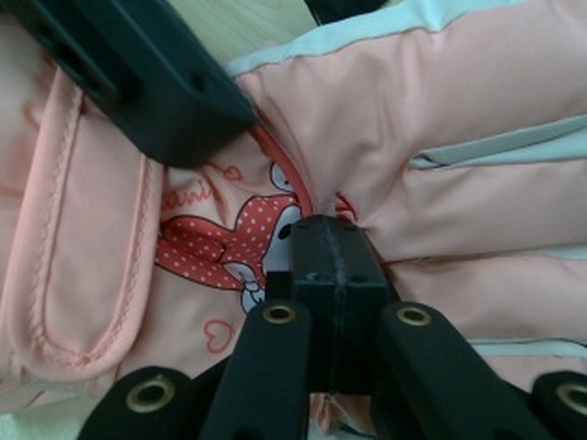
In three-dimensional space, how far apart are the spot at (258, 293) and the spot at (465, 241), in meters? Number only.
Answer:
0.063
what depth is the spot at (258, 293) at
I need it in meters. Number only.
Answer:
0.123
Is the spot at (374, 228) or is the spot at (378, 366) the farther one from the camera?
Answer:
spot at (374, 228)
